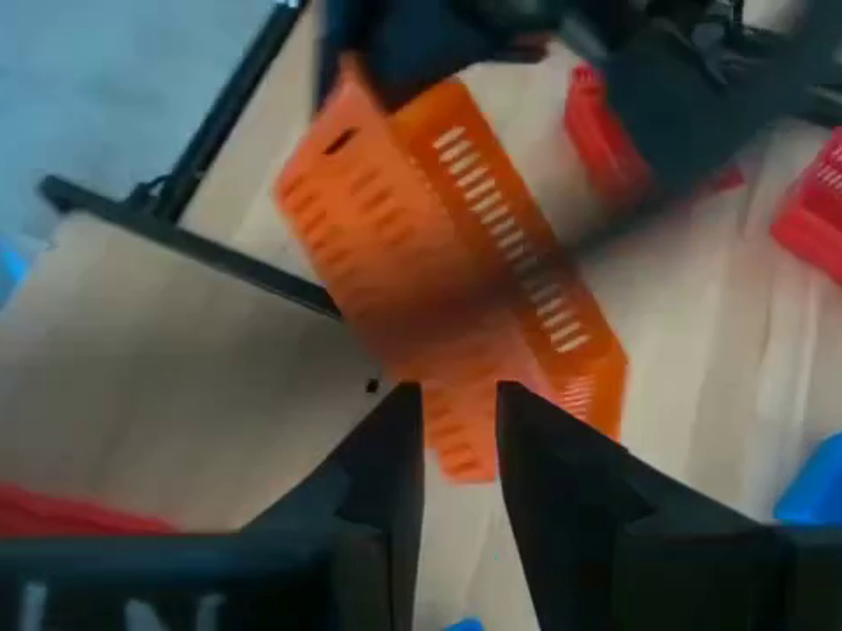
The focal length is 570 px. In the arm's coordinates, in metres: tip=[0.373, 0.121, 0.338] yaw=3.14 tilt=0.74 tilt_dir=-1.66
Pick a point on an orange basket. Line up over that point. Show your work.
Orange basket: pixel (446, 263)
Where the gripper would land: (386, 506)
Offset right in the picture ≈ 0.006 m
Offset up in the picture ≈ 0.060 m
Picture right, in the arm's axes = (cos(yaw), sin(yaw)) = (cos(3.14), sin(3.14)) = (-1.000, 0.002)
Picture up, in the arm's axes = (-sin(yaw), cos(yaw)) = (-0.002, -1.000)
Move = offset right * picture right + offset up * picture up = 0.006 * (-1.000, 0.002) + 0.060 * (-0.002, -1.000) = (-0.006, -0.060) m
New position = tip + move = (0.373, 0.121) + (-0.006, -0.060) = (0.367, 0.061) m
Length of the move = sqrt((-0.006)^2 + (-0.060)^2) = 0.060 m
Lined up before moving (within 0.02 m)? 0.060 >= 0.02, so no
